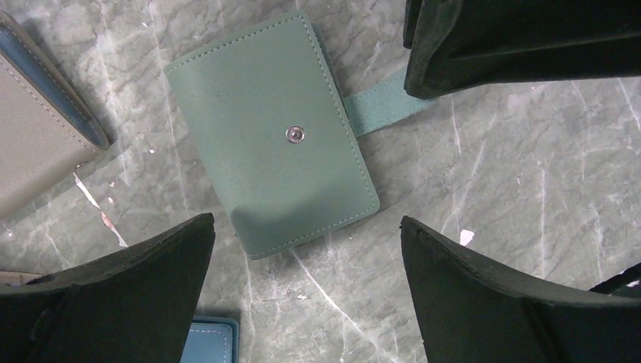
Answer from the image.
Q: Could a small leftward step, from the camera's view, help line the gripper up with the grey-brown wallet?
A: Yes.
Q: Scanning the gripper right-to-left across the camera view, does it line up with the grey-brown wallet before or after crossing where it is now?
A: After.
